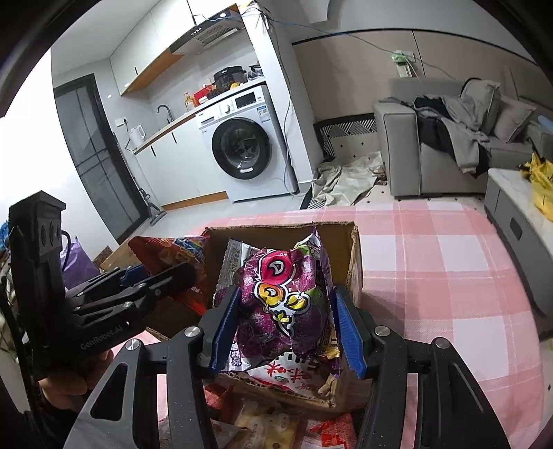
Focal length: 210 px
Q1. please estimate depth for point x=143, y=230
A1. 238.9 centimeters

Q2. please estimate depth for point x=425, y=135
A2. 92.7 centimeters

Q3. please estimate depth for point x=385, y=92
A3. 147.1 centimeters

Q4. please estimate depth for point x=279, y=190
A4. 188.1 centimeters

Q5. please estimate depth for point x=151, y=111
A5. 216.6 centimeters

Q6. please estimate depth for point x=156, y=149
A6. 201.5 centimeters

